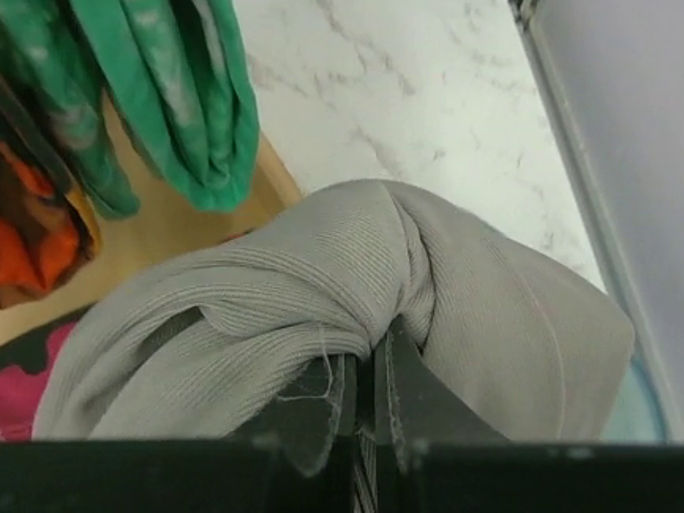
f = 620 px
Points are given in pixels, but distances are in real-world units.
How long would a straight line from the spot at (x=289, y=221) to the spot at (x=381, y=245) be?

roughly 22 millimeters

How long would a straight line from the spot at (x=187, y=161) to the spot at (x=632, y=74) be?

roughly 411 millimeters

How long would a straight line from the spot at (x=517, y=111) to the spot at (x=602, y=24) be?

roughly 115 millimeters

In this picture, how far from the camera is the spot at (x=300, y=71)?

roughly 553 millimeters

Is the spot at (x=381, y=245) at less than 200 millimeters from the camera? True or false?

true

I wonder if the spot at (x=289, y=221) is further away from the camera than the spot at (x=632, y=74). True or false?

false

